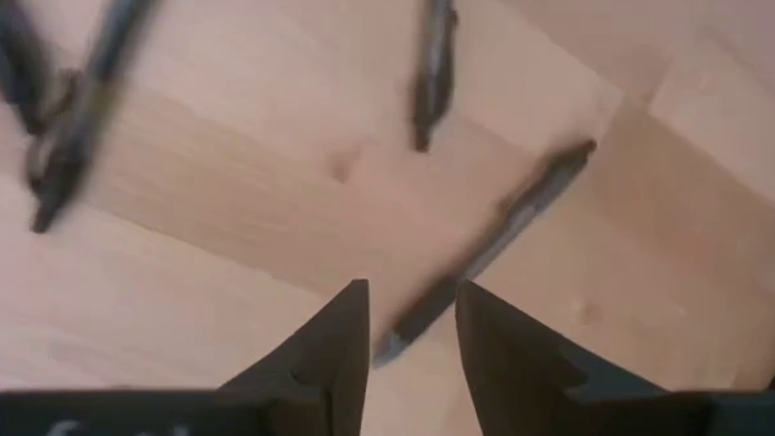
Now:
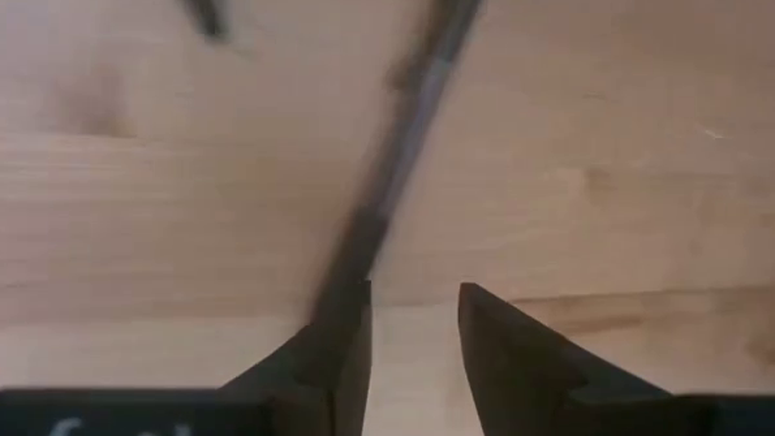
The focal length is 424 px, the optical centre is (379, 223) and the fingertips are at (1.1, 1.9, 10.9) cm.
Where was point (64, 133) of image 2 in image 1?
[318, 169]
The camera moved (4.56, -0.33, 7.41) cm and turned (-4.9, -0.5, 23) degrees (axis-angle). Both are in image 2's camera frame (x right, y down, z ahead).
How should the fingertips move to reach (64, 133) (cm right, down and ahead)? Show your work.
In image 1: (318, 169)
Lens distortion: small
Without the rotation = (318, 169) rotated by (4.9, 0.5, -23) degrees = (297, 161)
Shift in x = 297 - 64 = 233 px
Pixels from centre = 297 - 379 = -82 px
Depth = (focal length * move right - pixels from centre * move ahead) / shift = (424 * 4.56 - (-82) * 7.41) / 233 = (1933.44 - (-607.62)) / 233 = 2541.06 / 233 = 10.9 cm
Right of the camera = (x - centre x) * depth / focal length = (64 - 379) * 10.9 / 424 = -8.1 cm
Down from the camera = (y - centre y) * depth / focal length = (133 - 223) * 10.9 / 424 = -2.3 cm
From the fingertips = (right, down, depth) - fingertips = (-8.1, -2.3, 10.9) - (1.1, 1.9, 10.9) = (-9.2, -4.2, 0.0) cm
Between the fingers? no
